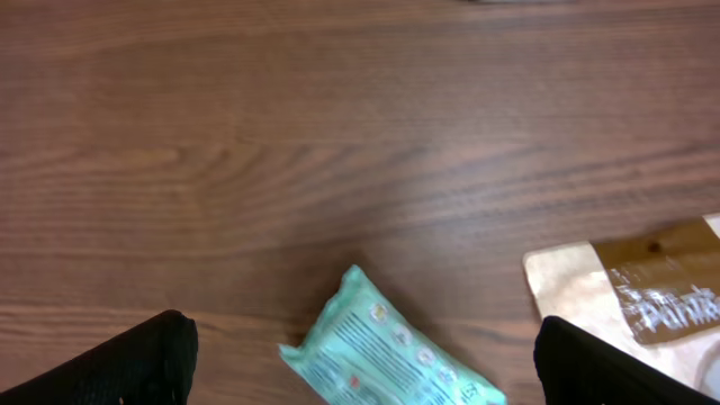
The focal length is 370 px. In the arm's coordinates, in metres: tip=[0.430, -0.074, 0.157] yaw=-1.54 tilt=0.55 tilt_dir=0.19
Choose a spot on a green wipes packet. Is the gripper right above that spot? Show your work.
Green wipes packet: pixel (366, 360)
Going straight down, the gripper lands at: (382, 272)
Gap right in the picture ≈ -0.008 m
Gap up in the picture ≈ -0.051 m
Picture right, in the arm's axes = (cos(yaw), sin(yaw)) = (cos(-1.54), sin(-1.54)) = (0.031, -1.000)
Picture up, in the arm's axes = (-sin(yaw), cos(yaw)) = (1.000, 0.031)
Move = gap right × picture right + gap up × picture up = -0.008 × (0.031, -1.000) + (-0.051) × (1.000, 0.031) = (-0.051, 0.006) m
Target = tip + move = (0.430, -0.074) + (-0.051, 0.006) = (0.379, -0.068) m
Distance to move = √((-0.051)² + 0.006²) = 0.051 m
Lined up (within 0.02 m)? 0.051 ≥ 0.02, so no
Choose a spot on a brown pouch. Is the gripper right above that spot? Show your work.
Brown pouch: pixel (631, 287)
Going straight down, the gripper lands at: (382, 272)
Gap right in the picture ≈ 0.152 m
Gap up in the picture ≈ -0.004 m
Picture right, in the arm's axes = (cos(yaw), sin(yaw)) = (cos(-1.54), sin(-1.54)) = (0.031, -1.000)
Picture up, in the arm's axes = (-sin(yaw), cos(yaw)) = (1.000, 0.031)
Move = gap right × picture right + gap up × picture up = 0.152 × (0.031, -1.000) + (-0.004) × (1.000, 0.031) = (0.001, -0.152) m
Target = tip + move = (0.430, -0.074) + (0.001, -0.152) = (0.431, -0.226) m
Distance to move = √(0.001² + (-0.152)²) = 0.152 m
Lined up (within 0.02 m)? 0.152 ≥ 0.02, so no
